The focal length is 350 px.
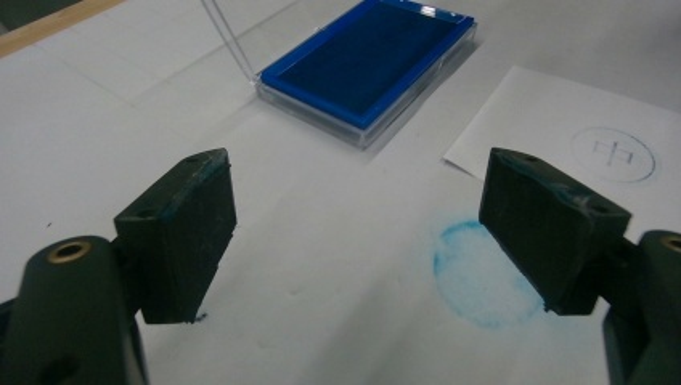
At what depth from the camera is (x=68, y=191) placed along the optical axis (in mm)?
194

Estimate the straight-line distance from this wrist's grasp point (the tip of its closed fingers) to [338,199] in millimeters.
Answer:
73

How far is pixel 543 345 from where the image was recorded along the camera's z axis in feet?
0.435

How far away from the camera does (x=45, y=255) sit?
66 mm

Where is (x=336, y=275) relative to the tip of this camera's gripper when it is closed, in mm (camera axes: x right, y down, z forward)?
(-7, 41, 47)

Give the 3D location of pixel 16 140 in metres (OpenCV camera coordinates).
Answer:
(-0.210, -0.034, 0.224)

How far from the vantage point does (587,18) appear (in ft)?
0.882

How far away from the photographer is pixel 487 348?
0.133 metres

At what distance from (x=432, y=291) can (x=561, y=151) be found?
0.362 ft

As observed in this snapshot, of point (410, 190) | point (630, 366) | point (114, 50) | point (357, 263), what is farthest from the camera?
point (114, 50)

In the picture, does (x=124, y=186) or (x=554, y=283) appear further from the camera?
(x=124, y=186)

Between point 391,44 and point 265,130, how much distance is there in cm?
10.5

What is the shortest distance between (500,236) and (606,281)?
2.9 cm

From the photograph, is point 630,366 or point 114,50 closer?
point 630,366

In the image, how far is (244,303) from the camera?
15.0cm

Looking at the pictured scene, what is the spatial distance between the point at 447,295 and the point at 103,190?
7.45 inches

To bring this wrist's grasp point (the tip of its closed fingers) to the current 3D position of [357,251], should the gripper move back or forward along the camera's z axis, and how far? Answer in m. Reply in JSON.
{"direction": "forward", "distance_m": 0.054}

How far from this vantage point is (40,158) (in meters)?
0.212

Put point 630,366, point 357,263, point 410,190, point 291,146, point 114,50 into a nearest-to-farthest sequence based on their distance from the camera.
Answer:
point 630,366, point 357,263, point 410,190, point 291,146, point 114,50

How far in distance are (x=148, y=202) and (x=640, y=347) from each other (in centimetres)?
9.7

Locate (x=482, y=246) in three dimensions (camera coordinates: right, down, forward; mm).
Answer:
(65, 24, 159)

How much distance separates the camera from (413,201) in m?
0.176

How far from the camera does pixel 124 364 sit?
0.045 meters

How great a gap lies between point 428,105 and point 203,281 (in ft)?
0.586

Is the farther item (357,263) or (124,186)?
(124,186)

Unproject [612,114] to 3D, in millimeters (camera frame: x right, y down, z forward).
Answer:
(159, -46, 202)

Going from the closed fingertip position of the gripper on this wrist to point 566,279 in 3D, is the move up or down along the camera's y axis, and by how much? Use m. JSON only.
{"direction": "down", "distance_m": 0.024}
